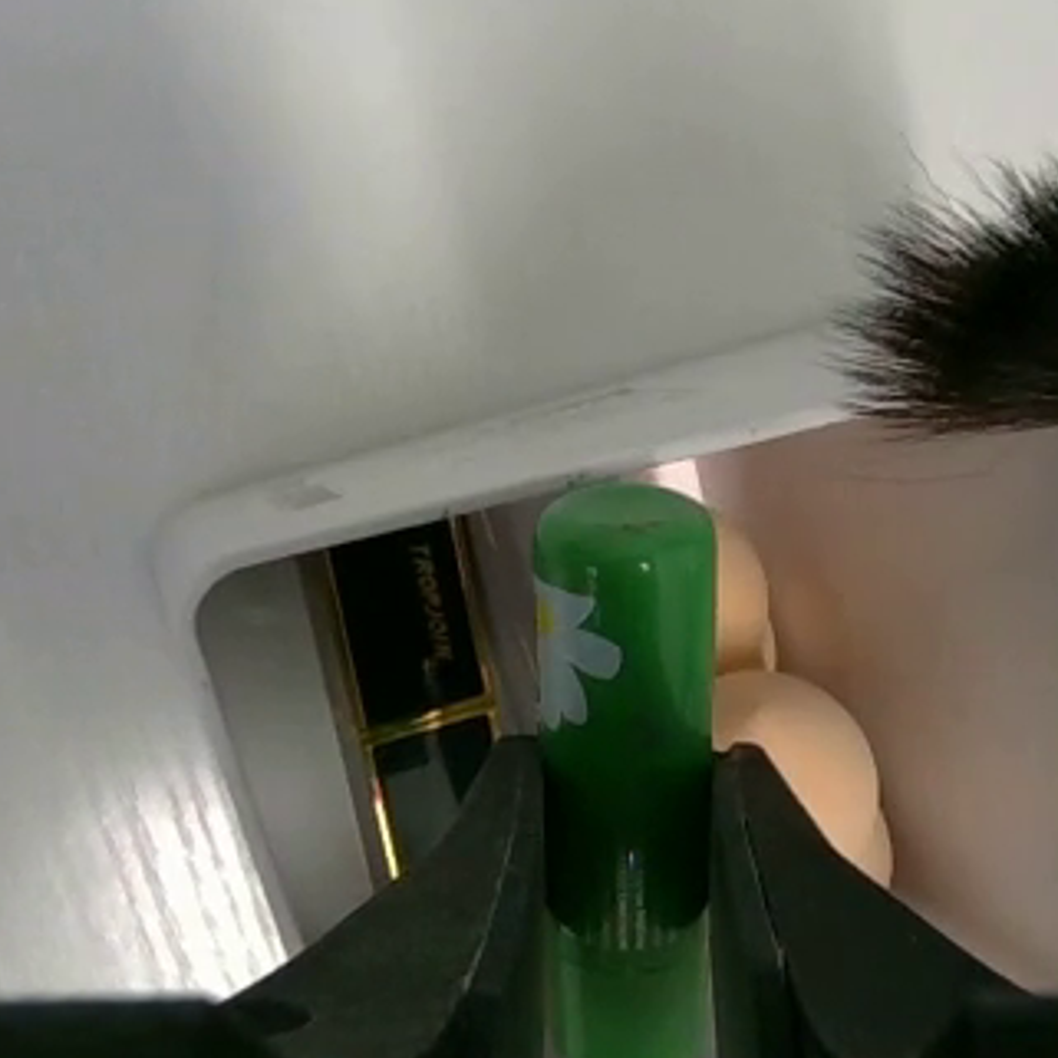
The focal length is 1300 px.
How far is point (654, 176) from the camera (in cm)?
23.1
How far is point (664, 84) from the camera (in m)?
0.229
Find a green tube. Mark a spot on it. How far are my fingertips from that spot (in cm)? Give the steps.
Where the fingertips would meet: pixel (632, 772), depth: about 14.9 cm
Green tube: pixel (621, 558), depth: about 12.0 cm
Forward = object depth - fingertip depth = 12.0 - 14.9 = -2.9 cm
Right of the fingertips: about 0.0 cm
Down from the fingertips: about -2.4 cm
Distance = sqrt(forward^2 + right^2 + down^2) = sqrt((-2.9)^2 + 0.0^2 + (-2.4)^2) = 3.8 cm
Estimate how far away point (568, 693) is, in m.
0.126
